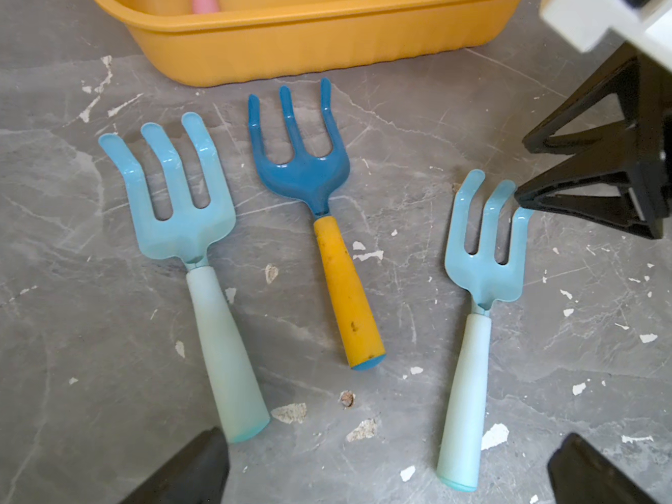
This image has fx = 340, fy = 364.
lateral move to align with the light blue rake at pixel x=478, y=332: right 68 millimetres
in-plane offset from the tool axis to the orange-yellow storage box at pixel x=324, y=40: left 45 millimetres, then up 109 millimetres
